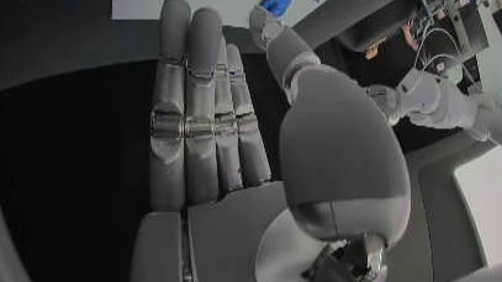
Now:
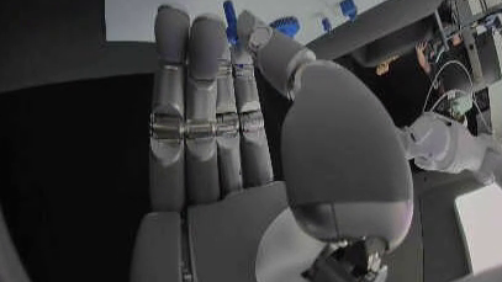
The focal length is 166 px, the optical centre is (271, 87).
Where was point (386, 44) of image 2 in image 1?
[374, 25]
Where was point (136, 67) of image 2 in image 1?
[137, 53]
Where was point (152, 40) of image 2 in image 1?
[154, 20]
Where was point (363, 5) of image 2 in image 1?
out of view
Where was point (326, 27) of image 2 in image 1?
out of view
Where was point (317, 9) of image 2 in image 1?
out of view
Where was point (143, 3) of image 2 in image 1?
out of view
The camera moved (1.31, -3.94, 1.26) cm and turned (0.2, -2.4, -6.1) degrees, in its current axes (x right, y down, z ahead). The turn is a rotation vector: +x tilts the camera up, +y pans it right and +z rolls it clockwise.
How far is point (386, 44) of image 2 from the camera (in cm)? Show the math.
In image 1: (374, 25)
Lens distortion: too large to triangulate
Depth ≈ 123.3 cm
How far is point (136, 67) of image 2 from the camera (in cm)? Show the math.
In image 1: (137, 53)
Lens distortion: too large to triangulate
Depth ≈ 21.4 cm
